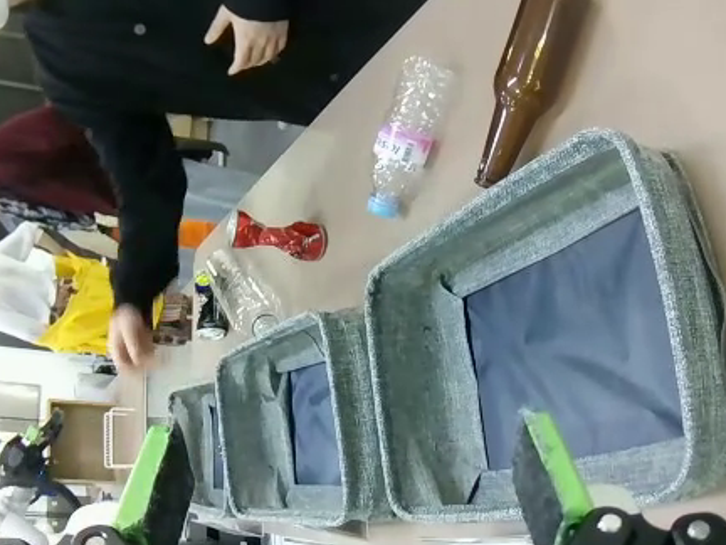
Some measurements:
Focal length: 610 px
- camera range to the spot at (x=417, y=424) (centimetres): 53.5
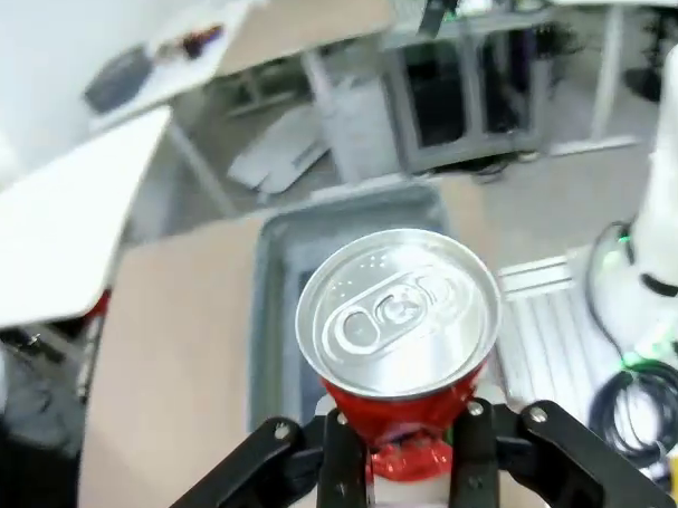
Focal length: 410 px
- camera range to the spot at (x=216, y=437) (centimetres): 43.2
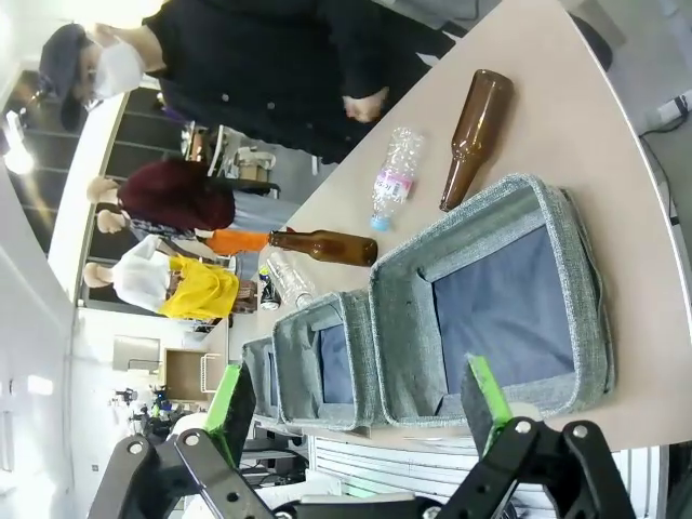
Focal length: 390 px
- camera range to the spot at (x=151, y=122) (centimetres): 625.2
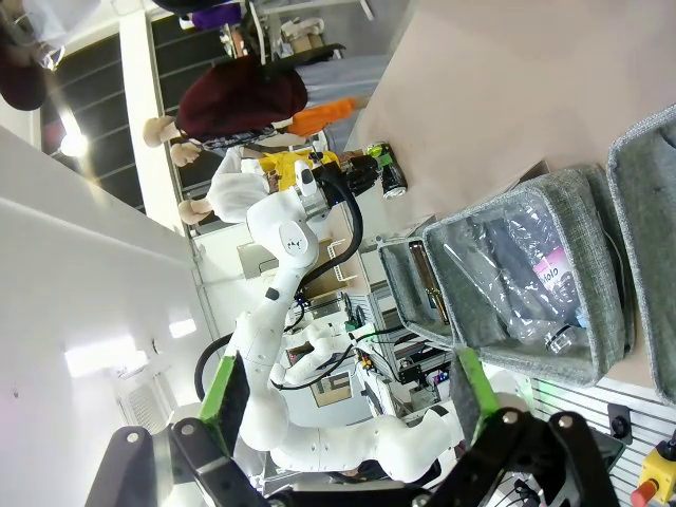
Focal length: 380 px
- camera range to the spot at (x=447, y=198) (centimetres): 68.1
